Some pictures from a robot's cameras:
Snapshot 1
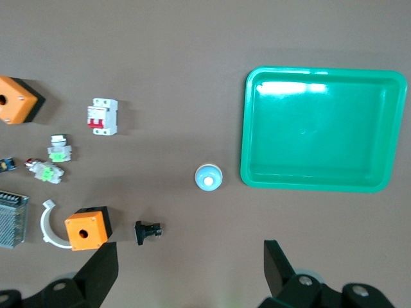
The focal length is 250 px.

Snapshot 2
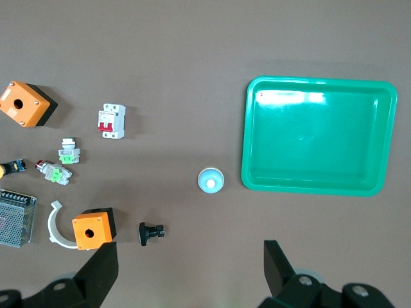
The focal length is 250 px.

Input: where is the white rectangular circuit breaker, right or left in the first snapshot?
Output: left
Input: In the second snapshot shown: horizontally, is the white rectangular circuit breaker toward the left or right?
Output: left
